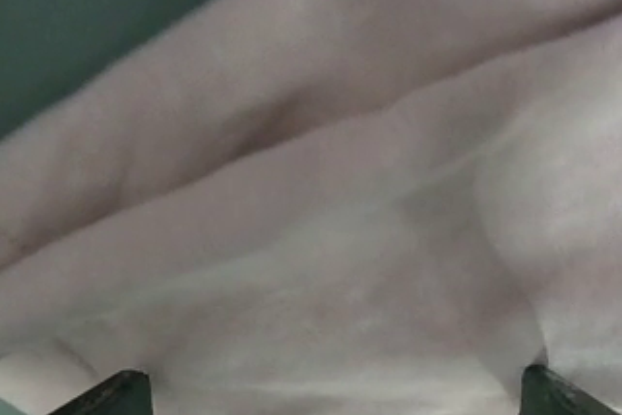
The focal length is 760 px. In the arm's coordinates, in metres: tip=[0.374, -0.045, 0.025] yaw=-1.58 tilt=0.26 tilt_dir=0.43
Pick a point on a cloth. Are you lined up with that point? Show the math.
Cloth: at (582, 103)
Going straight down, the gripper lands at: (332, 387)
Error right in the picture: about 0.035 m
Error up in the picture: about 0.062 m
Picture right, in the arm's axes = (cos(yaw), sin(yaw)) = (cos(-1.58), sin(-1.58)) = (-0.009, -1.000)
Picture up, in the arm's axes = (-sin(yaw), cos(yaw)) = (1.000, -0.009)
Move = error right * picture right + error up * picture up = 0.035 * (-0.009, -1.000) + 0.062 * (1.000, -0.009) = (0.062, -0.036) m
Target = tip + move = (0.374, -0.045) + (0.062, -0.036) = (0.436, -0.081) m
Length of the move = sqrt(0.062^2 + (-0.036)^2) = 0.072 m
Lined up (within 0.02 m)? 0.072 >= 0.02, so no
